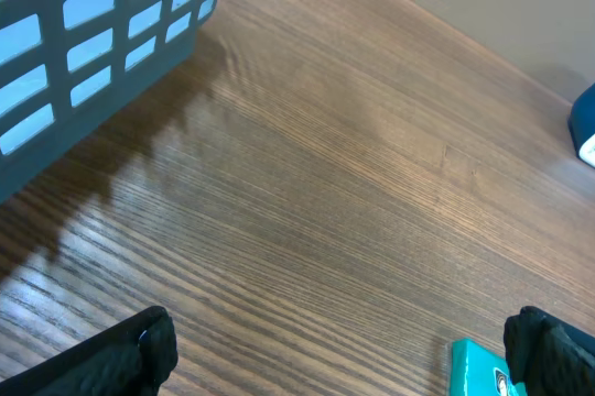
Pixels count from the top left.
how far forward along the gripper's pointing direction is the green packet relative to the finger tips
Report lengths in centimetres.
7.2 centimeters.
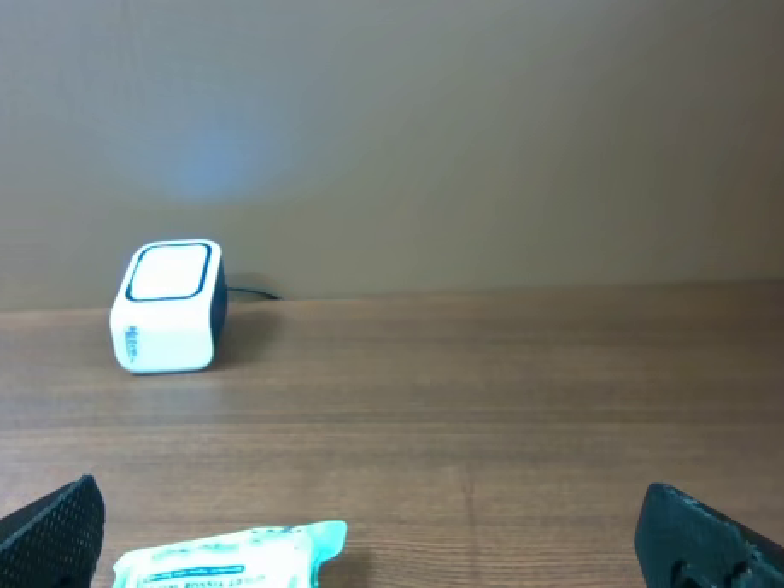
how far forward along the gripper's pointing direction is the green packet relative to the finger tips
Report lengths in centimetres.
11.5 centimeters.
